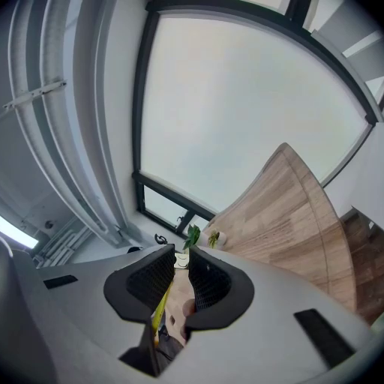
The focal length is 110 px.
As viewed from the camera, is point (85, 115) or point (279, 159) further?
point (85, 115)

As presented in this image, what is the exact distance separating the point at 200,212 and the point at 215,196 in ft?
0.851

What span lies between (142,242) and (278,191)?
2732 mm

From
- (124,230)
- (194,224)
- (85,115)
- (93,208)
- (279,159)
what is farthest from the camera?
(124,230)

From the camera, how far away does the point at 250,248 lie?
1.017 feet

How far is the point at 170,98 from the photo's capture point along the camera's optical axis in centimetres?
71.2

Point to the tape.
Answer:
[159, 311]

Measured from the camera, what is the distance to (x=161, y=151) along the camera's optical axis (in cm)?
108.1

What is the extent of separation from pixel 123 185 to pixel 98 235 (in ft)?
3.708

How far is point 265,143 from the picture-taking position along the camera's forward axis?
27.86 inches

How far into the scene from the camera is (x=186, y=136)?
0.896 metres

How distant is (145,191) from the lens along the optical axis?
1.610 m

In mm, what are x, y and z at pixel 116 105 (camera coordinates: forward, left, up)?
(618, 550, 656)

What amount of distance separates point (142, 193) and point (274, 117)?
1739 millimetres

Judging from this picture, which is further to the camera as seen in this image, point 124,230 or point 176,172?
point 124,230

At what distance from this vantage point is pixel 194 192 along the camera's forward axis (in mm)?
1317

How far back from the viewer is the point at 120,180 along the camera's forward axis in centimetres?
116.8

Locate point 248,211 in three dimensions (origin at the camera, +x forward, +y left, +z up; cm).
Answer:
(44.6, -23.5, -8.2)
